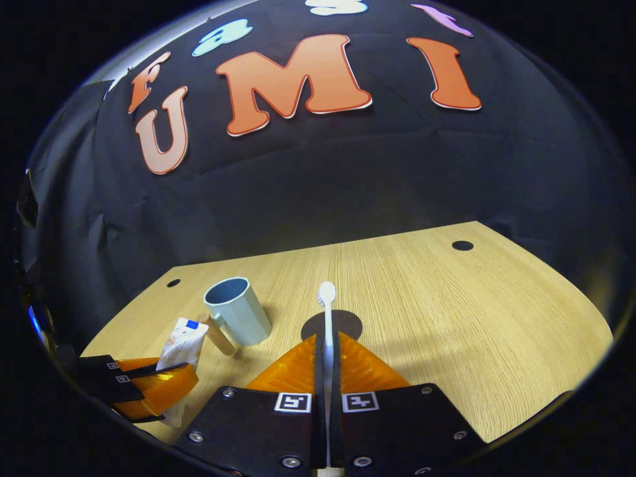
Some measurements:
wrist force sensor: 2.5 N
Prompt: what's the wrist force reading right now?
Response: 2.5 N

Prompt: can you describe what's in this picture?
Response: A fisheye view of a wooden table with a mug on it, a gripper with orange fingers holding a toothbrush, another gripper at the left with a white tube-like item, and a black cloth backdrop with colorful letters including a big UMI.

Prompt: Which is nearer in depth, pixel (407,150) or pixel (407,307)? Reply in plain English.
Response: Should be pixel (407,307).

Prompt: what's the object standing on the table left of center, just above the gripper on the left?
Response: It's a light blue-grey mug with a handle.

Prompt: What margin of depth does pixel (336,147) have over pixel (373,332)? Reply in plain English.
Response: Close to 209 mm.

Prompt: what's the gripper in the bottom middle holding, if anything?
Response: It's holding a white toothbrush between its fingers.

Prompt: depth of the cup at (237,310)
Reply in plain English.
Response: 226 mm, roughly.

